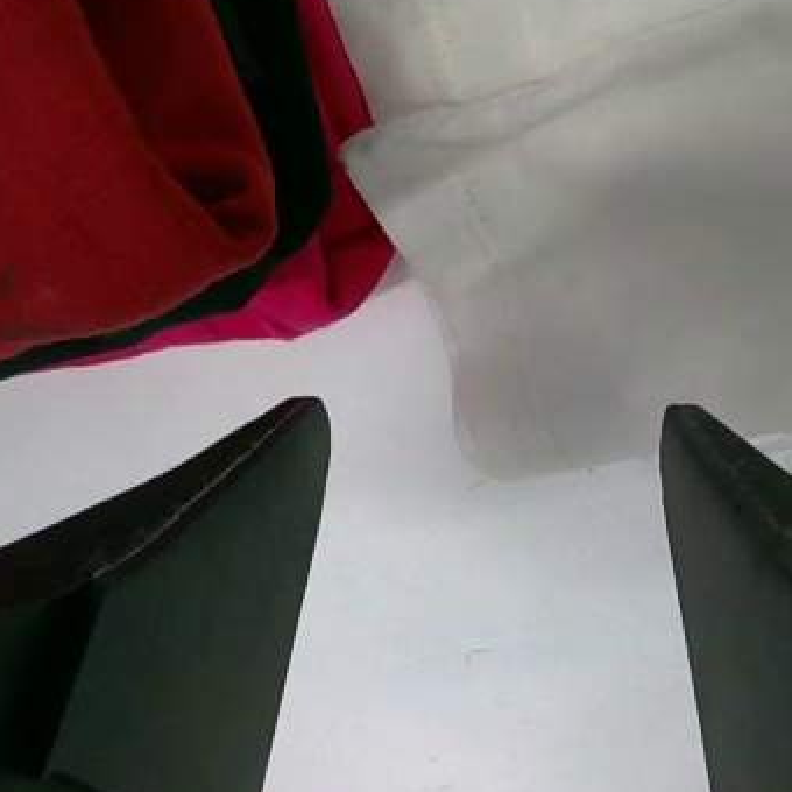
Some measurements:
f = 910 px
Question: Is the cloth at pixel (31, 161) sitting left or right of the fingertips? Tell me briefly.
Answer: Left.

